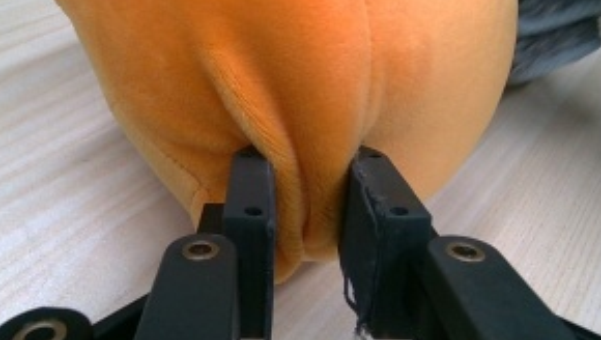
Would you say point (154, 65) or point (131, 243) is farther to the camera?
point (131, 243)

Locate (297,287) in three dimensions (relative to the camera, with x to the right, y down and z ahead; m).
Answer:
(-0.001, 0.037, 0.144)

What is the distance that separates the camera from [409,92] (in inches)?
3.85

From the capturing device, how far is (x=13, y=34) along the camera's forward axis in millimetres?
177

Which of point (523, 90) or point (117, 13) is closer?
point (117, 13)

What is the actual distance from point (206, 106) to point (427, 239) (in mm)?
50

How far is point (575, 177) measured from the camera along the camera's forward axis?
0.702ft

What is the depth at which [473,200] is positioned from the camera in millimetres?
188

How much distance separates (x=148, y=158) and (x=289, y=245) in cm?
4.3

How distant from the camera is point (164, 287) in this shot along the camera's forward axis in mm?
61

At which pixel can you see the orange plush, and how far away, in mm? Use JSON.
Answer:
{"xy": [284, 44], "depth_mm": 82}

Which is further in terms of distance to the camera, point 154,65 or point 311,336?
point 311,336

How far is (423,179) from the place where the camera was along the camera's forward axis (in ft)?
0.423

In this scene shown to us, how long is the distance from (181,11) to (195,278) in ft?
0.166

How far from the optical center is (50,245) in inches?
5.09

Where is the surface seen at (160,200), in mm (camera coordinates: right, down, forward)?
(-47, 10, 149)

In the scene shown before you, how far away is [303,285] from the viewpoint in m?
0.145

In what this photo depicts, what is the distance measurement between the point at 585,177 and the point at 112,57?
0.697 feet
